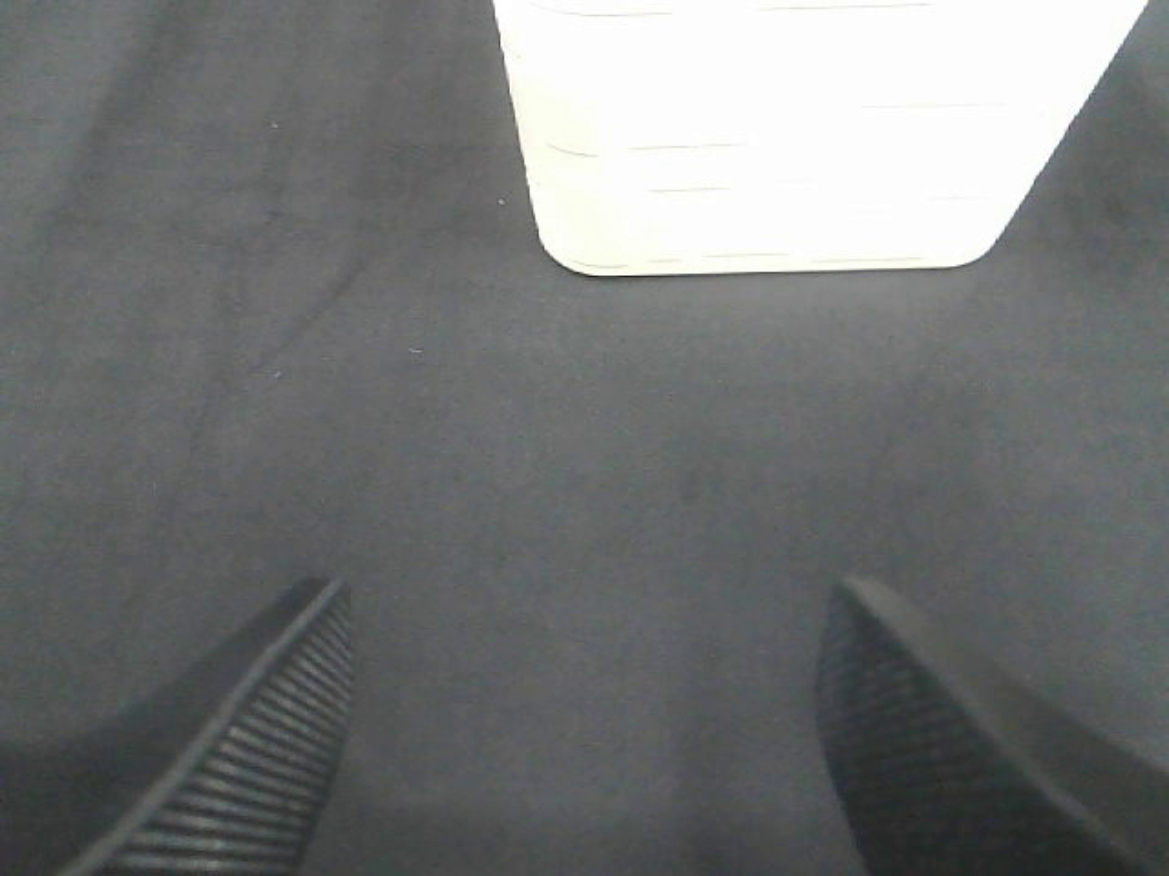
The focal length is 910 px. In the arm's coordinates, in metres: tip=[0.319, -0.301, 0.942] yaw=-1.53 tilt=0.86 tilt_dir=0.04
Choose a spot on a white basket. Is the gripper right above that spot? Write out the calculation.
White basket: at (806, 128)
Going straight down, the gripper lands at: (571, 803)
Gap right in the image: about 0.087 m
Gap up in the image: about 0.226 m
Image right, in the arm's axes = (cos(yaw), sin(yaw)) = (cos(-1.53), sin(-1.53)) = (0.041, -0.999)
Image up, in the arm's axes = (-sin(yaw), cos(yaw)) = (0.999, 0.041)
Move = gap right * image right + gap up * image up = 0.087 * (0.041, -0.999) + 0.226 * (0.999, 0.041) = (0.229, -0.078) m
New position = tip + move = (0.319, -0.301) + (0.229, -0.078) = (0.548, -0.379) m
Length of the move = sqrt(0.229^2 + (-0.078)^2) = 0.242 m
Lined up (within 0.02 m)? 0.242 >= 0.02, so no
